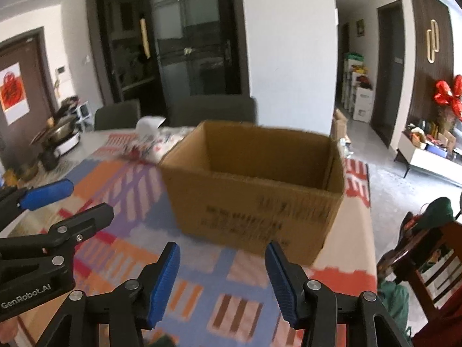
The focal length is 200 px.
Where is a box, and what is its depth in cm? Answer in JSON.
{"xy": [244, 186], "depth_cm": 21.2}
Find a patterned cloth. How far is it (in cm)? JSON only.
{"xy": [223, 319], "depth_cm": 22.5}
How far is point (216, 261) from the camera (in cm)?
29.8
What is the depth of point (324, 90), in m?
1.07
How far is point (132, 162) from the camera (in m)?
0.57
